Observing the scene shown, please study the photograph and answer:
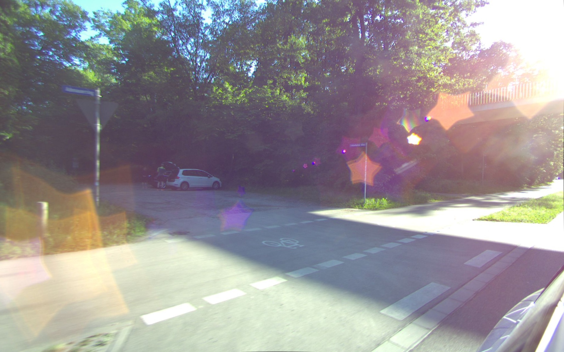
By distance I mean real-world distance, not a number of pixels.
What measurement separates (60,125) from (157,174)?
593 inches

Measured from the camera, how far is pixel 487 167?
101 ft

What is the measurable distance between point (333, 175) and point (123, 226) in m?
16.2

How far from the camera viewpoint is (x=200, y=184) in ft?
71.8

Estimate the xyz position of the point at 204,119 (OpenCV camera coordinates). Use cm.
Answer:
(-585, -406, 2299)

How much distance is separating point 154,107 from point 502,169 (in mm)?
41443

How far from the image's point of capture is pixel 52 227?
20.8ft

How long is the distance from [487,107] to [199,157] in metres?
21.9

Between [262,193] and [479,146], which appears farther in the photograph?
[479,146]

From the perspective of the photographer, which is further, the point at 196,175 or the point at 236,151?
the point at 236,151

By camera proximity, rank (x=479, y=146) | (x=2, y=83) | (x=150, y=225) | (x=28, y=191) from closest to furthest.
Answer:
(x=150, y=225) → (x=28, y=191) → (x=2, y=83) → (x=479, y=146)

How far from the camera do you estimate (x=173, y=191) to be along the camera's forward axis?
63.2 ft

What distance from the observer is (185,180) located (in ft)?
69.9

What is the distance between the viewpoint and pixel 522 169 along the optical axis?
35.0 meters

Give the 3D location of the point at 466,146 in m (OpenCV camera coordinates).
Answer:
(20.56, -2.72, 31.85)

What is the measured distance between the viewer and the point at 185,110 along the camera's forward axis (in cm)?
2462

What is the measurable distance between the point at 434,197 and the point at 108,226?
1673 cm

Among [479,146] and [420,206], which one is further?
[479,146]

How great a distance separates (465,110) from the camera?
19399mm

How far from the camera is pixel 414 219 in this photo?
9.76 meters

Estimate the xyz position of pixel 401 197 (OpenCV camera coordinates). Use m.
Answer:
(6.48, 1.26, 15.28)

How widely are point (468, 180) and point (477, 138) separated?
608 centimetres

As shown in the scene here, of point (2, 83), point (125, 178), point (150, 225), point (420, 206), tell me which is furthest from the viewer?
point (125, 178)
